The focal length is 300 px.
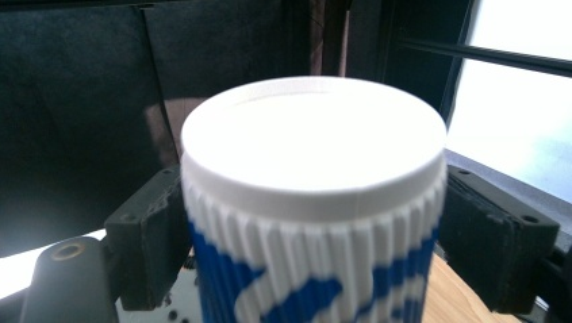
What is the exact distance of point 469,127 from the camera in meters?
1.629

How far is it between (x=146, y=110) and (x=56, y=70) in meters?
0.298

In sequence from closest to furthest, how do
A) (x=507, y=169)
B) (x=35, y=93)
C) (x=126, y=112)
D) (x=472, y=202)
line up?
(x=472, y=202) → (x=35, y=93) → (x=126, y=112) → (x=507, y=169)

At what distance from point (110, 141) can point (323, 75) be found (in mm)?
986

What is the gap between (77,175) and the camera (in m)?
1.095

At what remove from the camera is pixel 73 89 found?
974 millimetres

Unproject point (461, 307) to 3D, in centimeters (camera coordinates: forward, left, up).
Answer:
(42.3, -25.4, -21.1)

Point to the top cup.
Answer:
(313, 202)

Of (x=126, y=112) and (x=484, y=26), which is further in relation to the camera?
(x=484, y=26)

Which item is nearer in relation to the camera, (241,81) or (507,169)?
(241,81)

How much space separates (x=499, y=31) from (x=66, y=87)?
5.787 feet

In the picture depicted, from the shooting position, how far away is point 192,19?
1.066 m

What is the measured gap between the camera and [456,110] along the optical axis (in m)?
1.654

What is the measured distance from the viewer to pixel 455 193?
7.6 centimetres

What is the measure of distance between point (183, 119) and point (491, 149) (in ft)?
5.189

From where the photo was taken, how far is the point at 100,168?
1127 millimetres

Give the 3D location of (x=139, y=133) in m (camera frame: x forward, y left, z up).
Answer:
(1.155, 0.577, 0.112)

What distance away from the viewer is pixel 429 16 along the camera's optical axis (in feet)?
4.070
